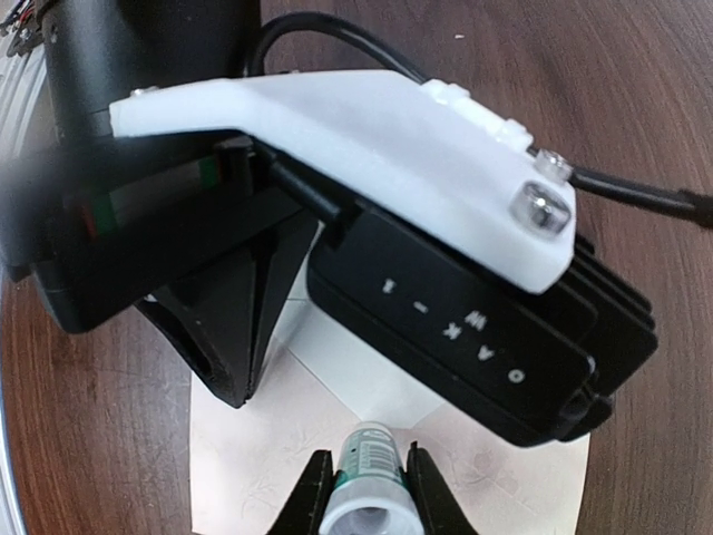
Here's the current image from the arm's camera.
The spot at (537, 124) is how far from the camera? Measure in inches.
5.8 inches
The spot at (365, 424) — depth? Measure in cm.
12.9 centimetres
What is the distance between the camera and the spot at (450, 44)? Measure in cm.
16.0 centimetres
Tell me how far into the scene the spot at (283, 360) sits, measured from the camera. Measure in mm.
138 millimetres
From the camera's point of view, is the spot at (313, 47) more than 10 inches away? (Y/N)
N
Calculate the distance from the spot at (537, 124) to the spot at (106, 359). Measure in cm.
22.5 centimetres
